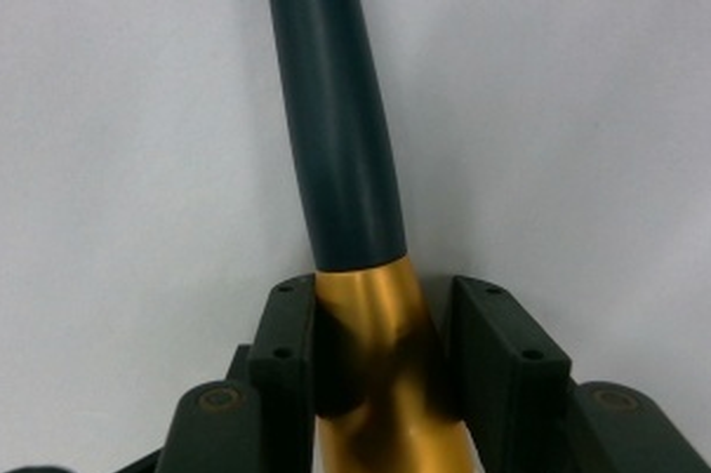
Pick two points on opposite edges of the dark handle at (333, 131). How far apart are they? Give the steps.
Physical size ≈ 1.5 cm
Edge pixels: (289, 140), (384, 122)
Size in the image = √((384 − 289)² + (140 − 122)²) = 97 px
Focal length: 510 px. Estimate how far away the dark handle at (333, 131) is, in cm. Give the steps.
Distance = focal length × physical size / size in the image = 510 × 1.5 / 97 = 7.9 cm
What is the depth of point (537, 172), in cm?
9.6
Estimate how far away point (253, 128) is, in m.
0.093
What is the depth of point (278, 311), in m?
0.078
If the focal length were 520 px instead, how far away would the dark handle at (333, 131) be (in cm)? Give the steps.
Distance = focal length × physical size / size in the image = 520 × 1.5 / 97 = 8.0 cm
